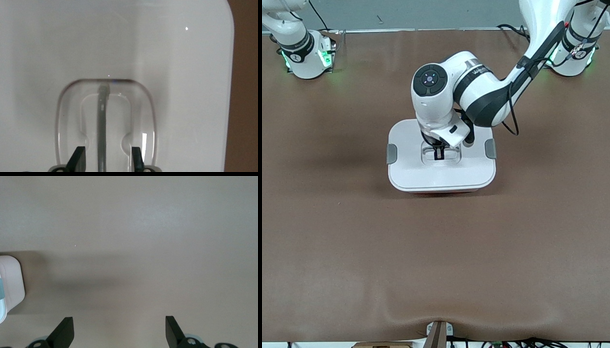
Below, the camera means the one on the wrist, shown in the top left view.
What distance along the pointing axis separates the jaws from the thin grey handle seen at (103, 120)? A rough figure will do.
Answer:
0.03 m.
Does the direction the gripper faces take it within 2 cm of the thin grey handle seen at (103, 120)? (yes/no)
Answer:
No.
